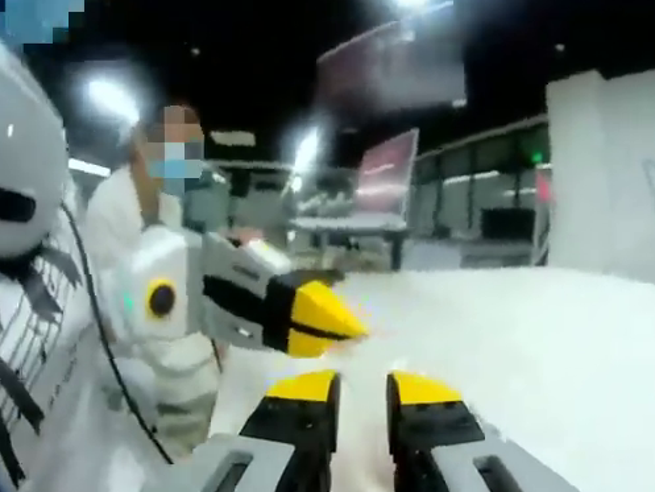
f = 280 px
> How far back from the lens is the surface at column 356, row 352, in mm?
270
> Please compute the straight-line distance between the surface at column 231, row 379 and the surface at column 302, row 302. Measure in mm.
126
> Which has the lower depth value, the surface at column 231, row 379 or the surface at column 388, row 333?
surface at column 231, row 379
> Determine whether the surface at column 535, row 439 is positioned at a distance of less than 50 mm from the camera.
no
